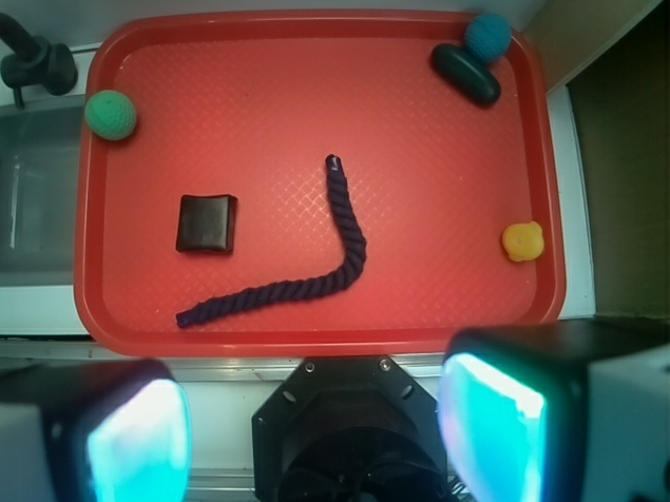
Locate a red tray with one point.
Answer:
(316, 41)
How much is the distance from the point at (167, 347) to the point at (605, 47)?
Answer:
approx. 40.6 cm
So how far is the point at (311, 126) from the black box near (206, 225)?
Answer:
approx. 12.5 cm
What's the z-distance of the point at (318, 163) from the camera?
Answer:
approx. 29.9 cm
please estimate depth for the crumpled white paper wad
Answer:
not found
